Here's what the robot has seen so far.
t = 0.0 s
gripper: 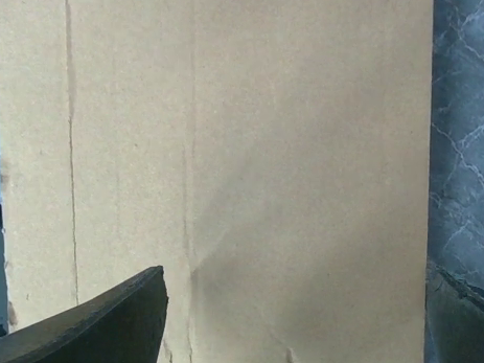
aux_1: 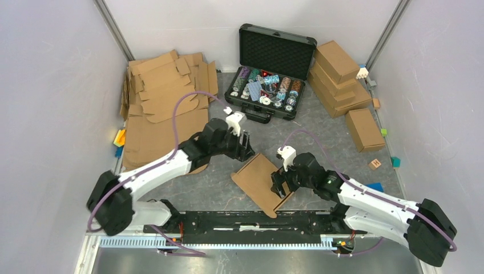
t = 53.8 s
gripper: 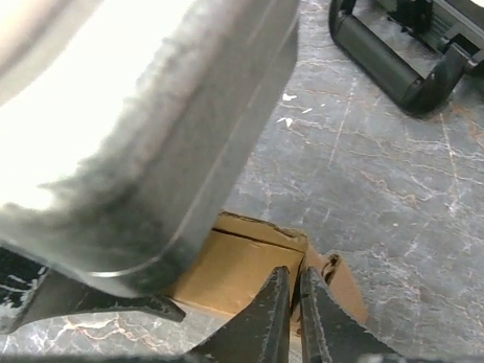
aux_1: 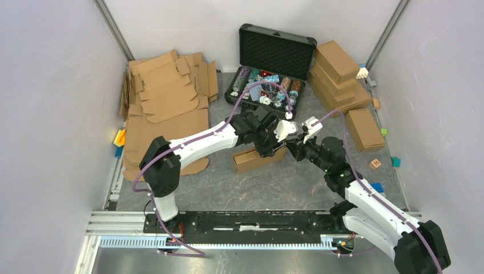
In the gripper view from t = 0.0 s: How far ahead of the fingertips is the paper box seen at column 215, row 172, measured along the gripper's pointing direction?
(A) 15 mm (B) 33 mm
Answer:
(B) 33 mm
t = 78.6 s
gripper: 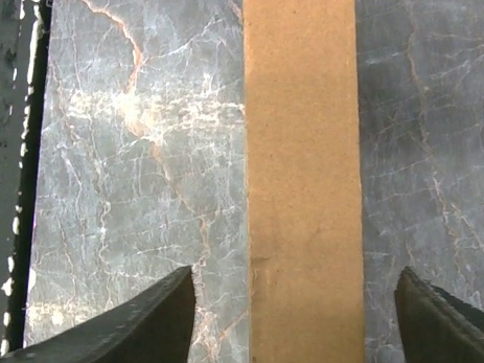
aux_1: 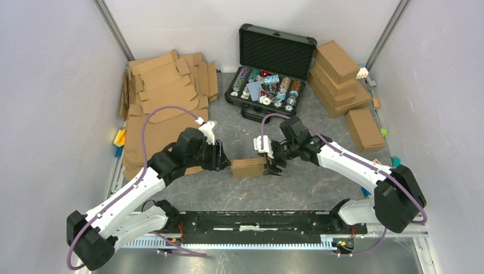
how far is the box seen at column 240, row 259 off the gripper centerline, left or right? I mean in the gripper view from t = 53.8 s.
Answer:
20 mm left
